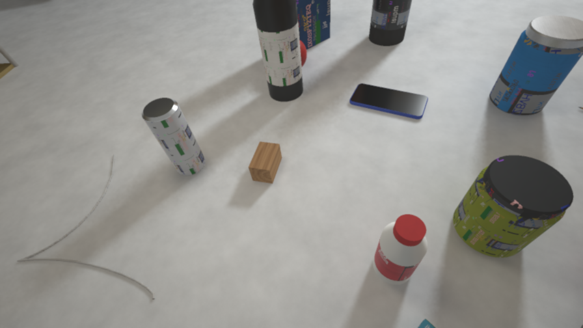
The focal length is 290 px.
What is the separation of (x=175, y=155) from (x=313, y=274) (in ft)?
0.917

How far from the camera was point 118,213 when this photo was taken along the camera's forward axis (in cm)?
46.6

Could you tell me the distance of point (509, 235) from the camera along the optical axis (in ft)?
1.042

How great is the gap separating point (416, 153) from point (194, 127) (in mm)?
427

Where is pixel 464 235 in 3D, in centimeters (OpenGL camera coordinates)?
(22.5, -9.2, -37.0)

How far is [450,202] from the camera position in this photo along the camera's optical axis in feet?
1.380

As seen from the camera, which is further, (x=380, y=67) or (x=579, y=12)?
(x=579, y=12)

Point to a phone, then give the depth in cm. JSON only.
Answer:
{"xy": [389, 101], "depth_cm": 56.6}

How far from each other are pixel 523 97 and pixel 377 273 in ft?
1.320

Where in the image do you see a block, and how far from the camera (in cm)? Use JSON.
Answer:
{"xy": [265, 162], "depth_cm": 45.8}

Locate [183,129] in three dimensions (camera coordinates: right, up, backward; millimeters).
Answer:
(-165, 52, -438)

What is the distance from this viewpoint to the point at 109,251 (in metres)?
0.424

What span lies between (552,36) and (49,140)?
925 millimetres

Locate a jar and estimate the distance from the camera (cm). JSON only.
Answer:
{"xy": [511, 205], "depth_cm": 29.4}

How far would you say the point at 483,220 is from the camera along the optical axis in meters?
0.330

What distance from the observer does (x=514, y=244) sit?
12.95 inches

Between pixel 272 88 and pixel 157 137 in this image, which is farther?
pixel 272 88

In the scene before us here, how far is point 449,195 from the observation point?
1.406 feet

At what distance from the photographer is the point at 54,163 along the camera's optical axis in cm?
55.7
